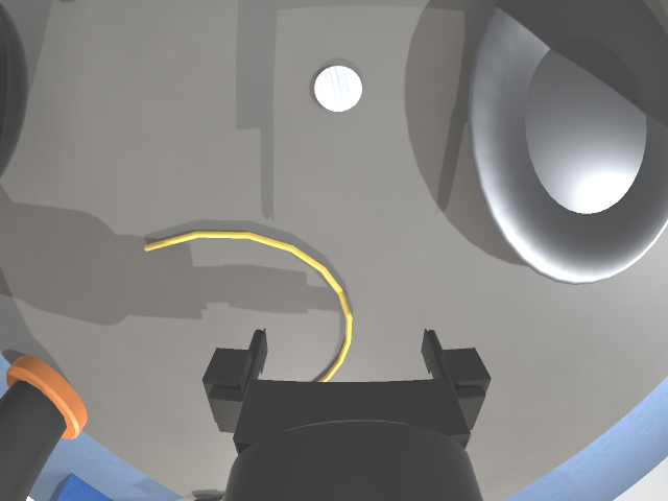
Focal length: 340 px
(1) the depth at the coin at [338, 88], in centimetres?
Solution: 14.6 cm
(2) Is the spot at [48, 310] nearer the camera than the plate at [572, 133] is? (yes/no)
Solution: no
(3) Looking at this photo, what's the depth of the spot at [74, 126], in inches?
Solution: 5.7 in
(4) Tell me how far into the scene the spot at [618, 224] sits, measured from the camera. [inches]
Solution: 6.5 in
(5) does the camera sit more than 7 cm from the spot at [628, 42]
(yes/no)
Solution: yes
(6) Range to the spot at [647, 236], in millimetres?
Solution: 161 mm
